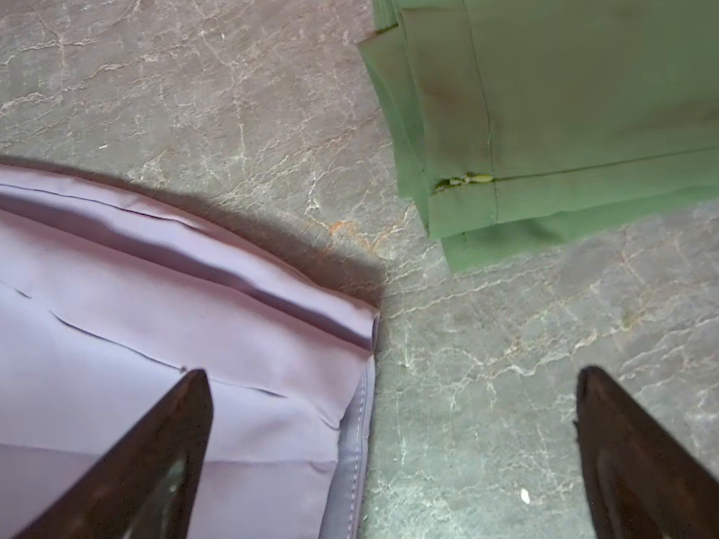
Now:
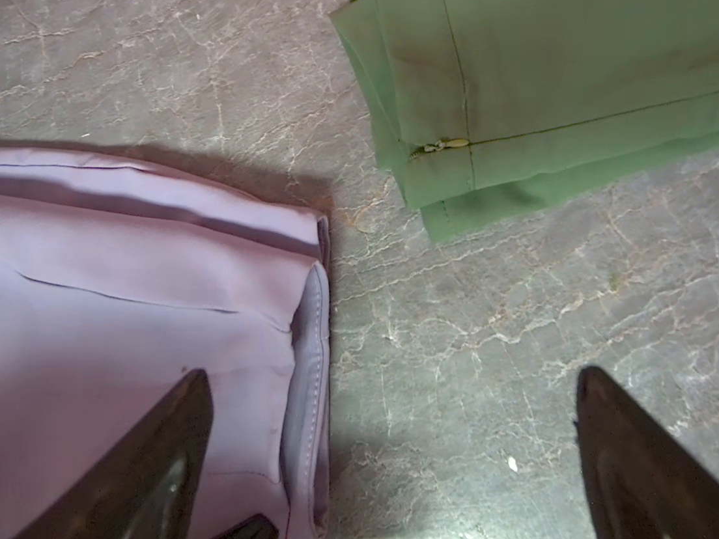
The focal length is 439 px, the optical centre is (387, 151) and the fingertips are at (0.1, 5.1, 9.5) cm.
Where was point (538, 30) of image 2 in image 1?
[562, 74]
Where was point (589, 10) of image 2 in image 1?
[611, 58]
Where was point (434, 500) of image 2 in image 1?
[446, 530]
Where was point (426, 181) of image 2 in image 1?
[450, 214]
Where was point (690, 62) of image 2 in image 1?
[704, 114]
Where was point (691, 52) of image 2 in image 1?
[705, 104]
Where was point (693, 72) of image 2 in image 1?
[708, 123]
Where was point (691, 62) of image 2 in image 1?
[706, 113]
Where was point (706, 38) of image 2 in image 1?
out of view
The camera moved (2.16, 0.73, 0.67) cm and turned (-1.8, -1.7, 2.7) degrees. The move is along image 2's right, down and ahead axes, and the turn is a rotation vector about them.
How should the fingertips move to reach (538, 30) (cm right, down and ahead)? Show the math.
Same point in image 1: (562, 74)
Lens distortion: small
Corrected for the turn = (562, 74) rotated by (1.8, 1.7, -2.7) degrees = (574, 50)
Disparity in x = 574 - 538 = 36 px
Pixels from centre = 574 - 387 = 187 px
Depth = (focal length × move right - pixels from centre × move ahead) / disparity = (439 × 2.16 - 187 × 0.67) / 36 = (948.24 - 125.29) / 36 = 822.95 / 36 = 22.9 cm
Right of the camera ≈ 7.8 cm
Down from the camera ≈ -5.9 cm
From the fingertips = (right, down, depth) - fingertips = (7.8, -5.9, 22.9) - (0.1, 5.1, 9.5) = (7.7, -11.0, 13.4) cm
If I closed now, would that point be between the fingertips? no
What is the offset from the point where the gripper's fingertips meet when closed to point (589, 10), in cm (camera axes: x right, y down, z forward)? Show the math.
Same point in image 1: (611, 58)
Lens distortion: small
Corrected for the turn = (611, 58) rotated by (1.8, 1.7, -2.7) degrees = (624, 31)
Disparity in x = 624 - 589 = 35 px
Pixels from centre = 624 - 387 = 237 px
Depth = (focal length × move right - pixels from centre × move ahead) / disparity = (439 × 2.16 - 237 × 0.67) / 35 = (948.24 - 158.79) / 35 = 789.45 / 35 = 22.6 cm
Right of the camera ≈ 10.4 cm
Down from the camera ≈ -6.7 cm
From the fingertips = (right, down, depth) - fingertips = (10.4, -6.7, 22.6) - (0.1, 5.1, 9.5) = (10.3, -11.8, 13.1) cm
If I closed now, would that point be between the fingertips? no
